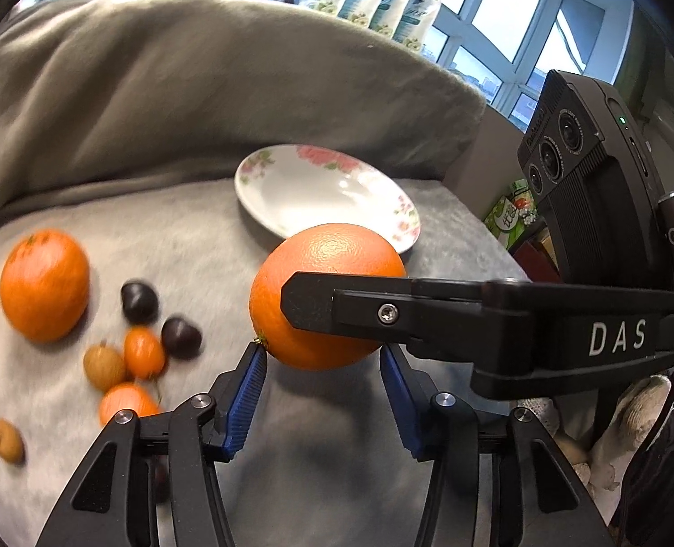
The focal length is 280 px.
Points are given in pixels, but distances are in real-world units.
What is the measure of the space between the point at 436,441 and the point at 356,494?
3.40 inches

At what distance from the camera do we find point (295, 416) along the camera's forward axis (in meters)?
0.14

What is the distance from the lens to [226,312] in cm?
16.6

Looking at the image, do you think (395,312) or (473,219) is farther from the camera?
(473,219)

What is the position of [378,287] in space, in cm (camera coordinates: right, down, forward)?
(1.1, 0.4, 7.5)

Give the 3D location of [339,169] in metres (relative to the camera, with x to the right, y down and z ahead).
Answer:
(0.004, -0.122, 0.307)

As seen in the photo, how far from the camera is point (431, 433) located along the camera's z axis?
67mm

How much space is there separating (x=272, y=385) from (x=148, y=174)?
0.763 ft

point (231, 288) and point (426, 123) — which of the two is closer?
point (231, 288)

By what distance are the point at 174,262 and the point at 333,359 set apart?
14.2cm

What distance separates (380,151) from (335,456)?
0.35 metres

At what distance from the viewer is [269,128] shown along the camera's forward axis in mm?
251

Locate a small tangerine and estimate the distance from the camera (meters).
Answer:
[127,402], 0.084 meters

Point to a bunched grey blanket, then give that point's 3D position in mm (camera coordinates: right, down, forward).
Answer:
[196, 92], at (-117, -156, 174)

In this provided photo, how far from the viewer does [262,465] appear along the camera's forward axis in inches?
4.33

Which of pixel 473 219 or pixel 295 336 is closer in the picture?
pixel 295 336

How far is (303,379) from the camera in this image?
0.15 m

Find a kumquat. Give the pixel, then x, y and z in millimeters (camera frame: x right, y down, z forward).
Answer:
(145,353), at (-100, 42, 114)

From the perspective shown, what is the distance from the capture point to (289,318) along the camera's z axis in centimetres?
8.5

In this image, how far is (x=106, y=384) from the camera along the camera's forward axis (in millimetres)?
94
